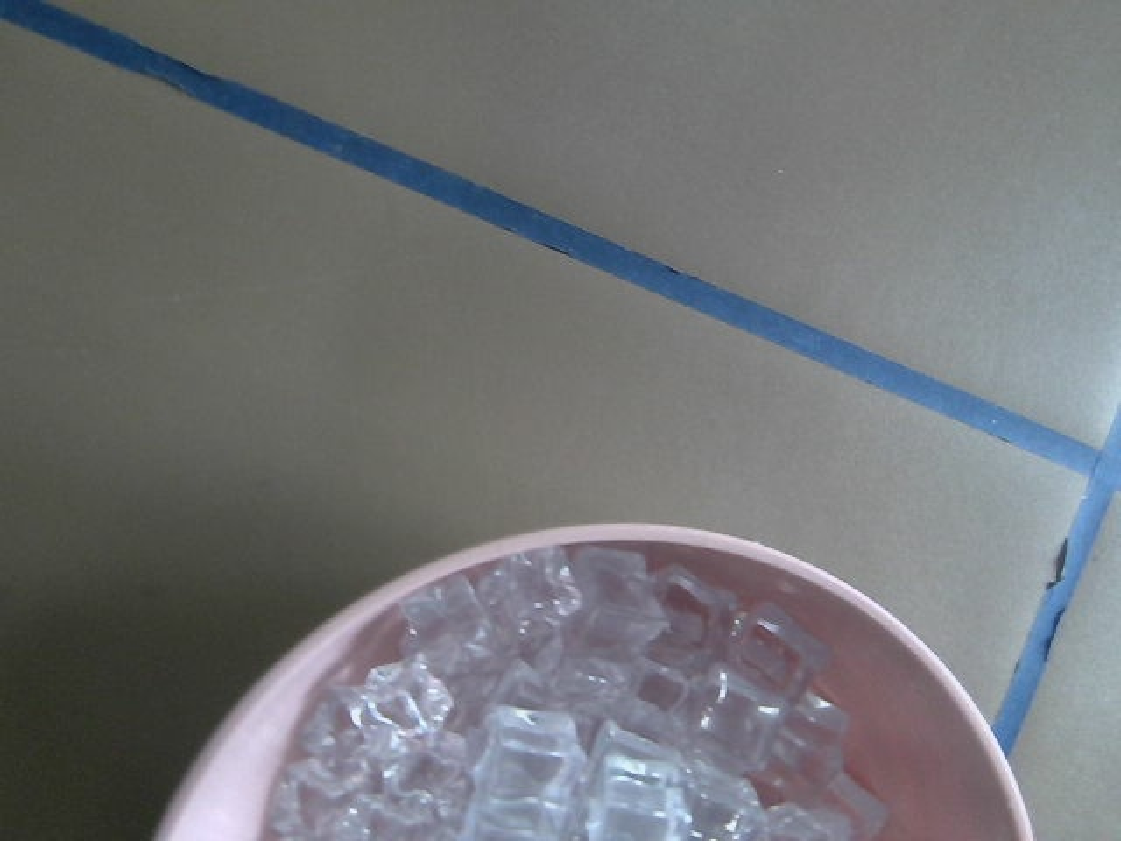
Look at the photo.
Prompt: Now find how far the ice at (773, 649) is from the round pink bowl at (920, 745).
(A) 4.3 centimeters (B) 2.8 centimeters
Response: (A)

Prompt: What's the ice at (773, 649)'s width?
(A) 4.0 centimeters (B) 1.0 centimeters (C) 2.0 centimeters
Response: (C)

Prompt: how long is the ice at (773, 649)
(A) 1.6 centimeters (B) 0.9 centimeters (C) 2.8 centimeters
Response: (C)

Prompt: Where along the depth axis is the round pink bowl at (920, 745), counting from the camera?
(A) 6.3 centimeters (B) 20.9 centimeters (C) 11.5 centimeters (D) 3.5 centimeters
Response: (B)

